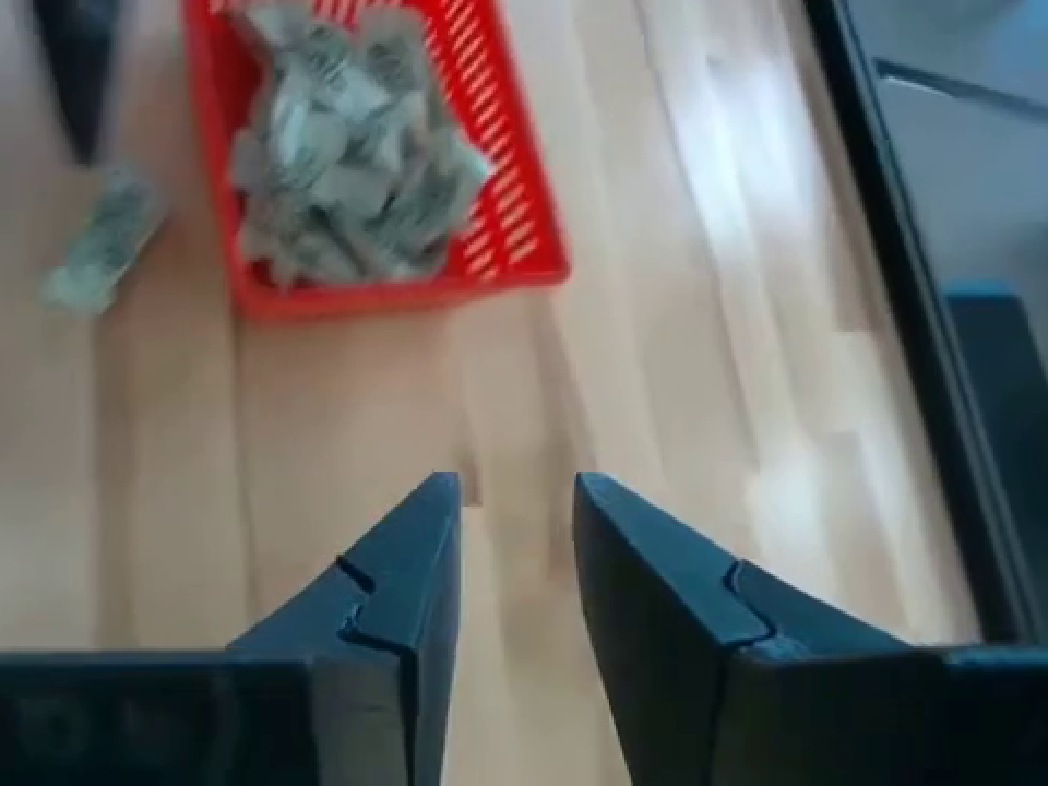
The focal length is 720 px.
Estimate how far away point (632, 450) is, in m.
0.301
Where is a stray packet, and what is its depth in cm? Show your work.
Location: (127, 217)
Edge pixels: (83, 231), (134, 261)
Size in the image = √((134 - 83)² + (261 - 231)²) = 59 px
Real size ≈ 1.9 cm
Distance from the camera = focal length · real size / size in the image = 720 · 1.9 / 59 = 23.2 cm
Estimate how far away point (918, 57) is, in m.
2.132
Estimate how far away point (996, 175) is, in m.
2.139
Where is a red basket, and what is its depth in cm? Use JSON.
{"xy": [505, 252], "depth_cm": 26.4}
